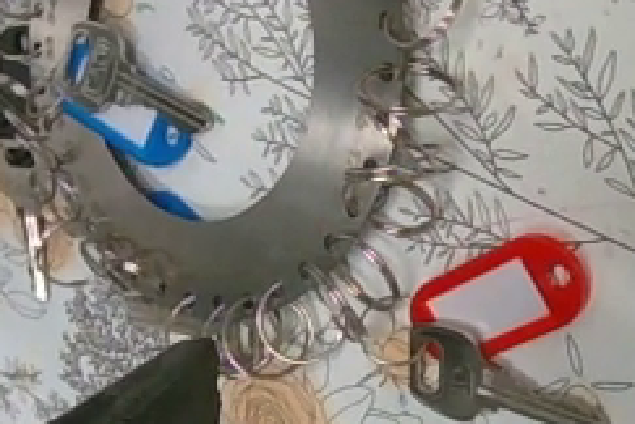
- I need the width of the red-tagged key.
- The breadth of the red-tagged key is about 21 mm.
